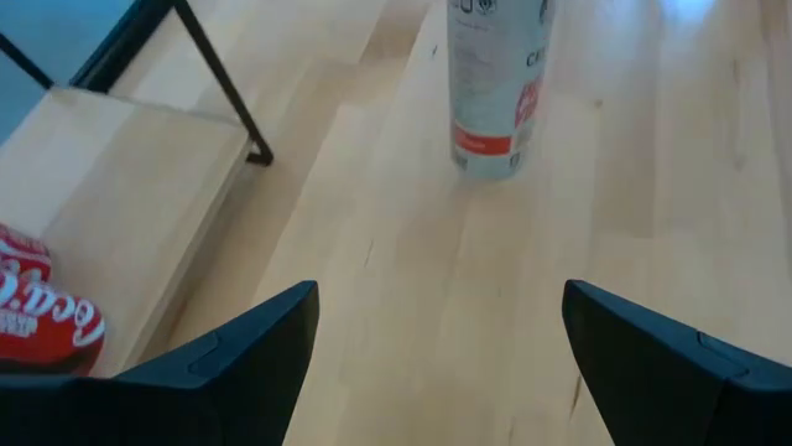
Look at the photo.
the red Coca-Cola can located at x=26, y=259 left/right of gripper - Left.
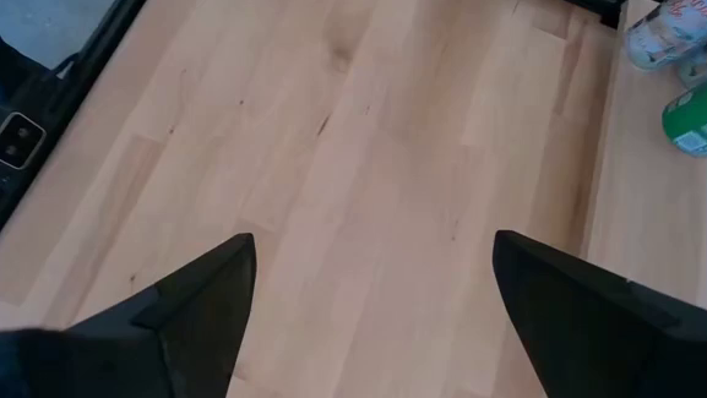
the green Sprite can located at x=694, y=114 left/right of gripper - Right.
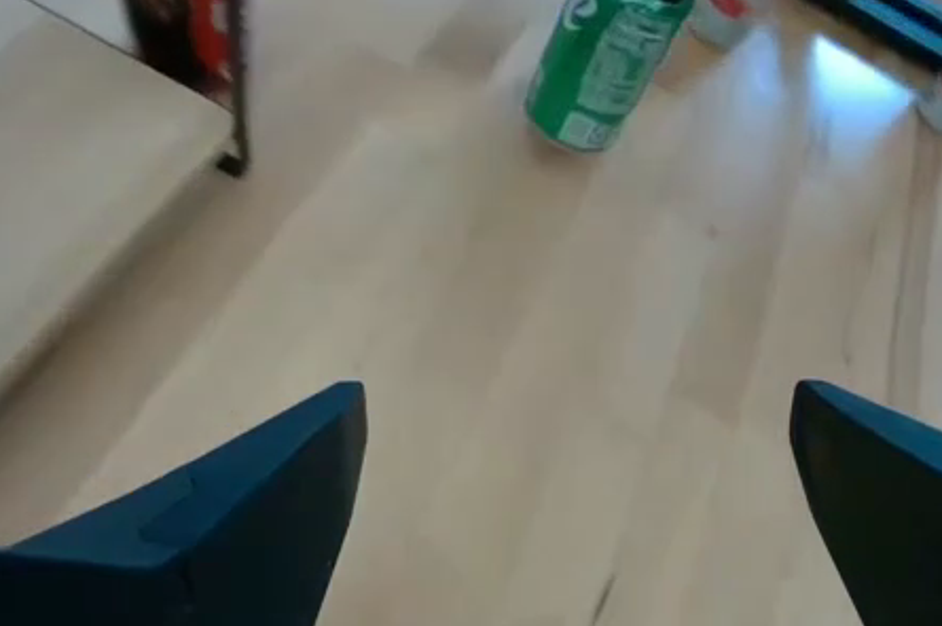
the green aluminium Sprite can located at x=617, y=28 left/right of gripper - Right.
